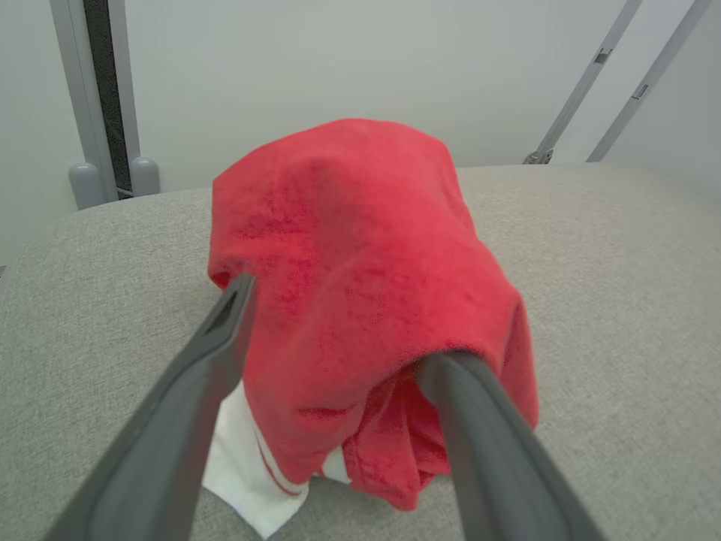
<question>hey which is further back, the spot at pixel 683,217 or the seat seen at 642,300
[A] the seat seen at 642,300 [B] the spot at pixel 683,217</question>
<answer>B</answer>
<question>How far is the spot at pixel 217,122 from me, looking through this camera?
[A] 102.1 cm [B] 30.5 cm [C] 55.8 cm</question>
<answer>C</answer>
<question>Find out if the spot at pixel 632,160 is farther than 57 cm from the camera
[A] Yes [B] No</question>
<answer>A</answer>
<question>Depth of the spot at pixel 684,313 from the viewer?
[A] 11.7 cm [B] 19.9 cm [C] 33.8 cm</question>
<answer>C</answer>
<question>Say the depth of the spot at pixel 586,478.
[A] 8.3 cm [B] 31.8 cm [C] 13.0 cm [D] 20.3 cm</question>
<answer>D</answer>
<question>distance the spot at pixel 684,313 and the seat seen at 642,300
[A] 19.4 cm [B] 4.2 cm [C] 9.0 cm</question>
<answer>B</answer>
